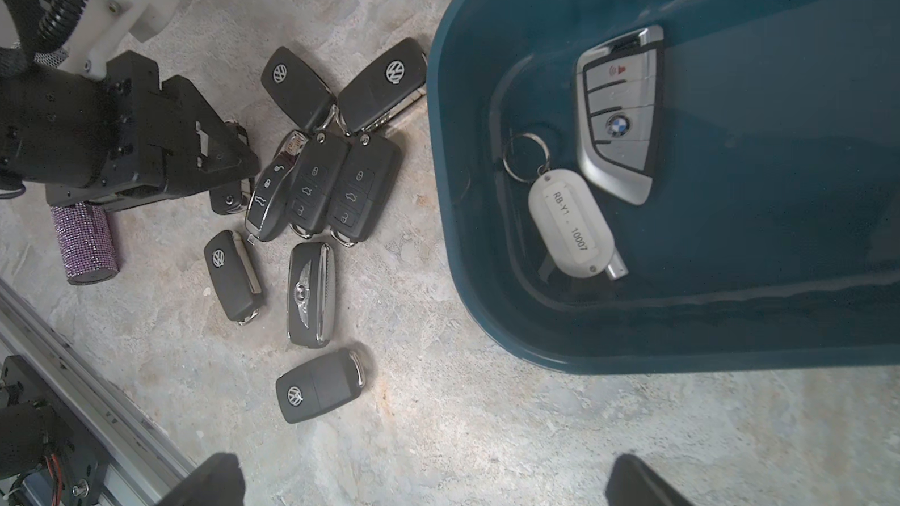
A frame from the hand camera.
Does the white tag span more than 7 cm in width?
Answer:
no
in the image, relative to the dark teal storage box near (441, 138), is the silver BMW key left or right?
Answer:
right
In the frame, which way do you look from the dark teal storage box near (441, 138) to find the white tag: down or up?
Answer:
down
If the silver BMW key were slid to the white tag, which way would it move in the image, down or up?
Answer:
down
